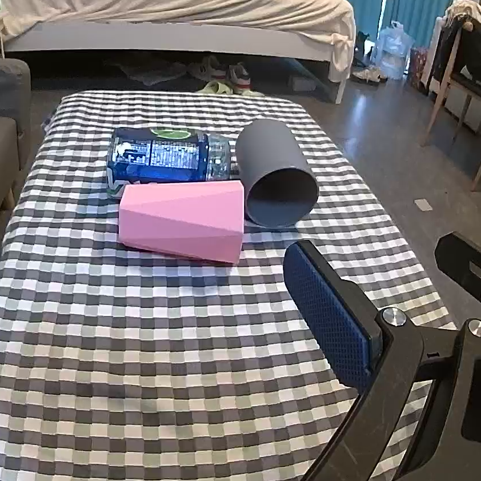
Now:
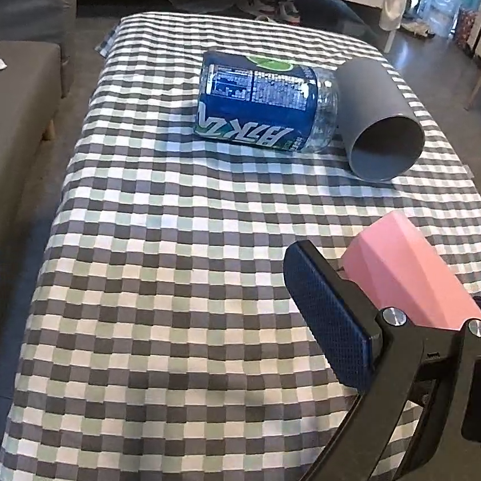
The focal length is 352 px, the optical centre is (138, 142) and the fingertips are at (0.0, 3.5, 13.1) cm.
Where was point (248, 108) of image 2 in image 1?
[148, 171]
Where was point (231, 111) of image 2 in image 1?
[133, 174]
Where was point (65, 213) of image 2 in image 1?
[2, 262]
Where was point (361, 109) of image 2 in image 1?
[255, 165]
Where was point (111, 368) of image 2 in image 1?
[31, 378]
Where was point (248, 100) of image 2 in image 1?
[148, 164]
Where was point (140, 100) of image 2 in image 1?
[68, 171]
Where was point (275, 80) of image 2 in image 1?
[170, 147]
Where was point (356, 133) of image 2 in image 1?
[249, 186]
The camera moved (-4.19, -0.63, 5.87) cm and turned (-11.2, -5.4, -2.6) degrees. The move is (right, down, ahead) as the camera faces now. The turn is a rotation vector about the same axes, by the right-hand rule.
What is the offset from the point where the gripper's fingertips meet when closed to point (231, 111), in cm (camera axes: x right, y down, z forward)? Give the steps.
In image 1: (133, 174)
Lens distortion: small
Without the rotation = (133, 174) rotated by (11.2, 5.4, 2.6) degrees = (166, 105)
Disparity in x = 166 - 231 = -65 px
Pixels from centre = 166 - 138 = 28 px
Depth = (focal length · move right - pixels from centre · move ahead) / disparity = (352 · (-4.19) - 28 · 5.87) / (-65) = (-1474.88 - 164.36) / (-65) = -1639.24 / (-65) = 25.2 cm
Right of the camera ≈ 6.8 cm
Down from the camera ≈ -2.3 cm
From the fingertips = (right, down, depth) - fingertips = (6.8, -2.3, 25.2) - (0.0, 3.5, 13.1) = (6.8, -5.8, 12.1) cm
Between the fingers? no
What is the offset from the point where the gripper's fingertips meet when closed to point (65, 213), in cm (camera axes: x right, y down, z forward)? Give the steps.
In image 1: (2, 262)
Lens distortion: too large to triangulate
Depth by eye ≈ 22.9 cm
Right of the camera ≈ -4.9 cm
Down from the camera ≈ 4.8 cm
From the fingertips = (right, down, depth) - fingertips = (-4.9, 4.8, 22.9) - (0.0, 3.5, 13.1) = (-4.9, 1.3, 9.8) cm
Between the fingers? no
